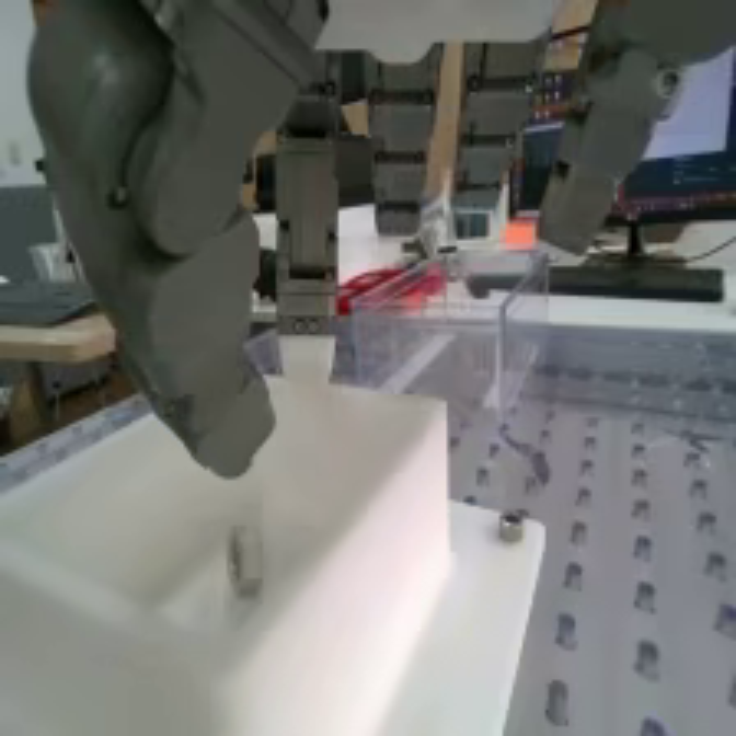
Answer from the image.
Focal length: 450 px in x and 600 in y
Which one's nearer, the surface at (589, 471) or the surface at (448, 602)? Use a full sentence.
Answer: Of the two, the surface at (589, 471) and the surface at (448, 602), the one nearest the camera is the surface at (448, 602).
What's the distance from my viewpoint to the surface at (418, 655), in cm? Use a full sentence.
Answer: From the lens, the surface at (418, 655) is about 14.1 centimeters away.
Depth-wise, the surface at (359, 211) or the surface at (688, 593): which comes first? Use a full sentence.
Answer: Of the surface at (359, 211) and the surface at (688, 593), the camera is closer to the surface at (688, 593).
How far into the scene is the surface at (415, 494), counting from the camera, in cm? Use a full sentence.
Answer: The z-distance from the camera to the surface at (415, 494) is 14.2 centimeters.
